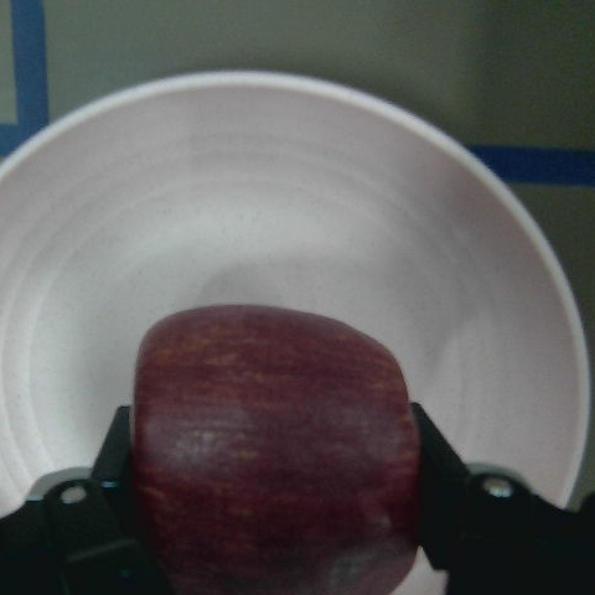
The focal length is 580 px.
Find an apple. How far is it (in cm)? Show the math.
Pixel: (274, 436)
Endpoints: (133, 449), (418, 449)
Apparent size = 418 - 133 = 285 px
True size ≈ 6.0 cm
Depth = focal length · true size / apparent size = 580 · 6.0 / 285 = 12.2 cm
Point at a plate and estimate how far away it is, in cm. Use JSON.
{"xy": [189, 191], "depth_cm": 17.1}
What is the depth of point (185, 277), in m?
0.182
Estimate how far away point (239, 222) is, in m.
0.175
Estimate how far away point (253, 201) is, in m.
0.172
